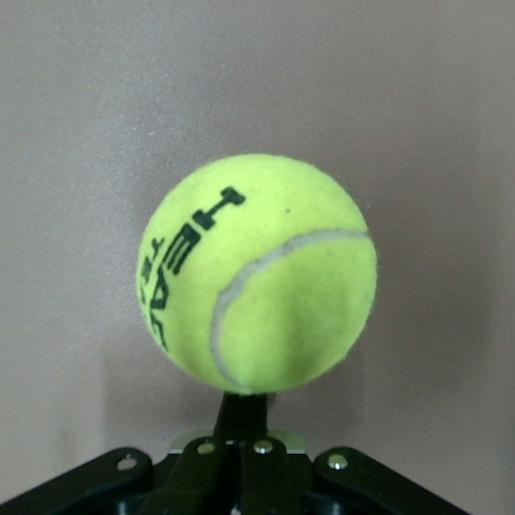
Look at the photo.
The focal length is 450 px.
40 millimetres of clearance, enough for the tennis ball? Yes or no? No.
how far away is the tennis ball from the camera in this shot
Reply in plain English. Close to 100 millimetres.
